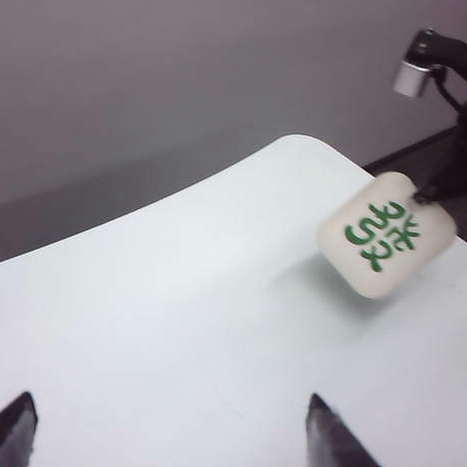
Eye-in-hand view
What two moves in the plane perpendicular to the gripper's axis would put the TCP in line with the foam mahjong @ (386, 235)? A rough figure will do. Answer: 154 mm to the right, 118 mm down.
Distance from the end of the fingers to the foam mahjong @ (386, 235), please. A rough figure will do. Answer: 337 mm.
